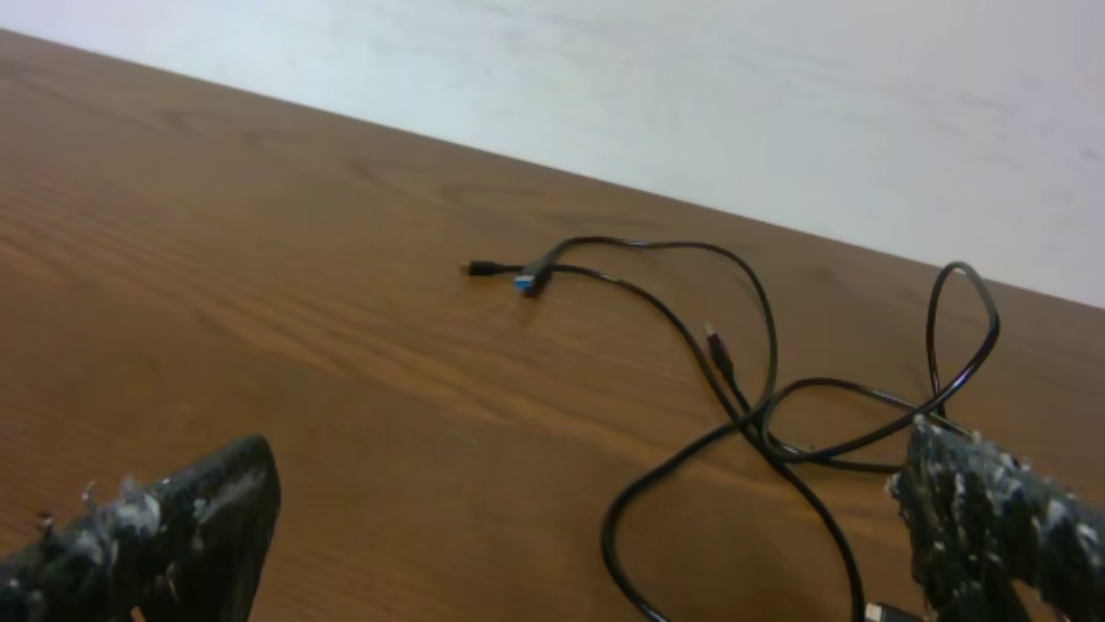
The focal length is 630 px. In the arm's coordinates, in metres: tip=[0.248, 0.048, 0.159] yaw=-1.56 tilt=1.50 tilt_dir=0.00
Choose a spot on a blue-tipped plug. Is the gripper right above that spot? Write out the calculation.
Blue-tipped plug: at (530, 284)
Where the gripper would land: below the picture
Gap right in the picture: about -0.014 m
Gap up in the picture: about 0.308 m
Picture right, in the arm's axes = (cos(yaw), sin(yaw)) = (cos(-1.56), sin(-1.56)) = (0.011, -1.000)
Picture up, in the arm's axes = (-sin(yaw), cos(yaw)) = (1.000, 0.011)
Move = gap right * picture right + gap up * picture up = -0.014 * (0.011, -1.000) + 0.308 * (1.000, 0.011) = (0.308, 0.017) m
Target = tip + move = (0.248, 0.048) + (0.308, 0.017) = (0.556, 0.065) m
Length of the move = sqrt(0.308^2 + 0.017^2) = 0.308 m
Lined up (within 0.02 m)? 0.308 >= 0.02, so no
